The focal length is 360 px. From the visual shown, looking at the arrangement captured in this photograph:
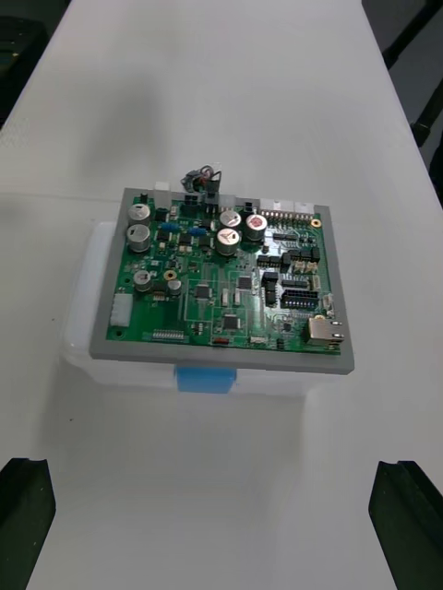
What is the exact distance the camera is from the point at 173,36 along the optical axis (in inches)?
30.43

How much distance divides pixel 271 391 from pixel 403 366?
0.169 m

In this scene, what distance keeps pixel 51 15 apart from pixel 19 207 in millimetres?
2504

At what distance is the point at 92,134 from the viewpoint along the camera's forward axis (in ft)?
1.905

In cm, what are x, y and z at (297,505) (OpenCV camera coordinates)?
(7.6, 19.7, 33.8)

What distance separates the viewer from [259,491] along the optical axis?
0.342 meters

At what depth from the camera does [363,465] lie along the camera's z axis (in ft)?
1.178

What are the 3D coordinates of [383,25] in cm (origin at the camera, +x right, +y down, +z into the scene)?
(121.6, -197.5, 261.2)

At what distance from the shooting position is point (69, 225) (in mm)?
477

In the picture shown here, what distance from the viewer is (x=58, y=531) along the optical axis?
31.1cm

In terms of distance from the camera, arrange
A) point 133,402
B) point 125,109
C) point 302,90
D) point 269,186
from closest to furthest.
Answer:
point 133,402
point 269,186
point 125,109
point 302,90

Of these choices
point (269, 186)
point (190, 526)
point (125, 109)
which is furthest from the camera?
point (125, 109)

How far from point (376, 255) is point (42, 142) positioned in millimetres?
529

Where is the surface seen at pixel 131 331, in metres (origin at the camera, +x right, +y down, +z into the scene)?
(-0.061, 0.025, 0.261)

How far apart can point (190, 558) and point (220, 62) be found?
82.5 centimetres

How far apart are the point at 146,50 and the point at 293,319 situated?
28.38 inches

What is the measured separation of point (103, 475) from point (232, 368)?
17.9 cm

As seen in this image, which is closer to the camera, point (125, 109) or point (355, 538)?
point (355, 538)

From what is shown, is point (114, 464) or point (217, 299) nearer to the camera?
point (217, 299)

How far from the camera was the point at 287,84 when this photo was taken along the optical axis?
2.349 ft

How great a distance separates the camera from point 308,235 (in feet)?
1.042

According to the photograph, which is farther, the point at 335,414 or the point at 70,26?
the point at 70,26

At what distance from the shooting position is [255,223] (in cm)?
30.1
